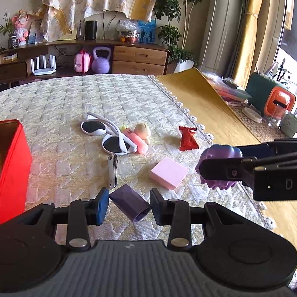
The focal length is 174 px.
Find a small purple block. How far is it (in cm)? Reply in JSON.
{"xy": [129, 205], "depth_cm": 14.5}
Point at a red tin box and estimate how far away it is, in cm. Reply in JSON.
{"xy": [13, 163], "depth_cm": 15.5}
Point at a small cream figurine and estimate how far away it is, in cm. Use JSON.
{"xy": [143, 132], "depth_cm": 27.4}
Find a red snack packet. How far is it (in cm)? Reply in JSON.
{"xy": [188, 138], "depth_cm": 28.4}
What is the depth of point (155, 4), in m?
1.201
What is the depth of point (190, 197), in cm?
21.3
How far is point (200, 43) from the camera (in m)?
1.466
